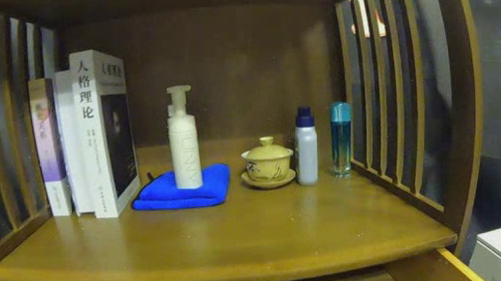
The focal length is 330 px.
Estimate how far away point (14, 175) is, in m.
0.391
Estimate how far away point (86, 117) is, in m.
0.409
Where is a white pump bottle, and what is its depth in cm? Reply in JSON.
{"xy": [184, 144], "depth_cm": 49.5}
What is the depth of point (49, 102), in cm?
42.0
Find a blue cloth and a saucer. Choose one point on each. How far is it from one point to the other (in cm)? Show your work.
Blue cloth: at (161, 196), depth ≈ 47.6 cm
Saucer: at (259, 184), depth ≈ 50.6 cm
Offset across the image ≈ 14.9 cm
Depth offset = 50.6 − 47.6 = 3.0 cm
Total distance = √(offset across the image² + depth offset²) = √(14.9² + 3.0²) = 15.2 cm
